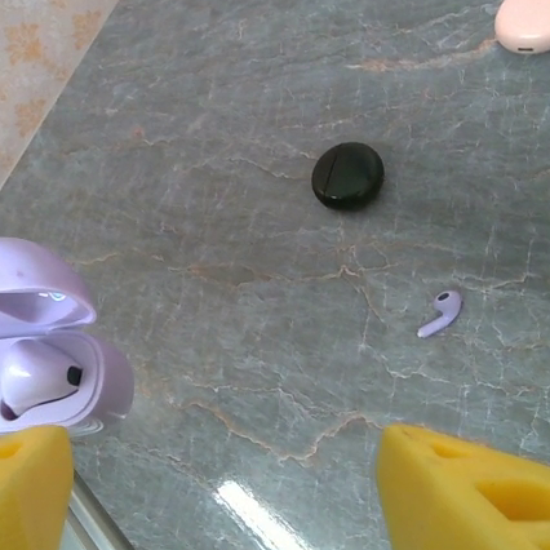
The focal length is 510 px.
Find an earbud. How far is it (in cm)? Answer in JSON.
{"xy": [447, 301], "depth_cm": 28.6}
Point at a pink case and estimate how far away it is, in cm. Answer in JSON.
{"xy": [545, 10], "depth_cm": 30.4}
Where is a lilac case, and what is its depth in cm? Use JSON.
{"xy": [5, 300], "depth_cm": 10.5}
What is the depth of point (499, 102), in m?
0.319
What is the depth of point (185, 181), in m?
0.446
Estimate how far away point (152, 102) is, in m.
0.510
